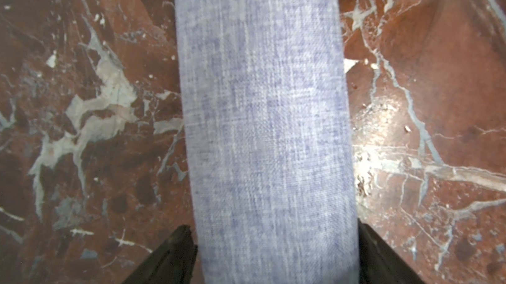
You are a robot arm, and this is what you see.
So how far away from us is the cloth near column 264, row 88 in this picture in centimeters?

6.9

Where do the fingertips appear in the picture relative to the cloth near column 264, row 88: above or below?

below

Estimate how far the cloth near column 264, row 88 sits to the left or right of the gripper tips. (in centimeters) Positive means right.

-0.3

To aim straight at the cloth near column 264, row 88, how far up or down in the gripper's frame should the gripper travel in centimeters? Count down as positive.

-6.5

